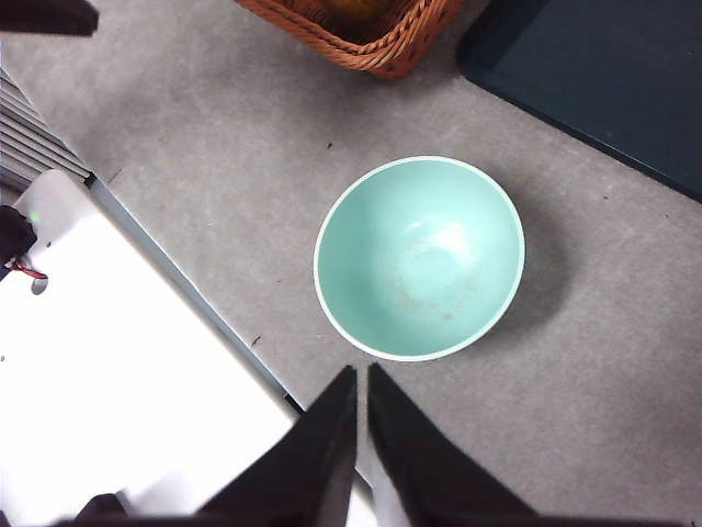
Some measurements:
Prompt: I'm trying to tell which is farther from the camera, the surface at (332, 470) or the bowl at (419, 258).
Response: The bowl at (419, 258)

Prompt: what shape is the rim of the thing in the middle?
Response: round, like a circle

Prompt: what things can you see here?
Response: there's a light teal bowl, part of a brown woven basket with something in it, a dark tray, a white surface and dark gripper fingers.

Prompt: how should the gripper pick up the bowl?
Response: put one finger inside the bowl and one outside, then pinch the rim gently and lift it level.

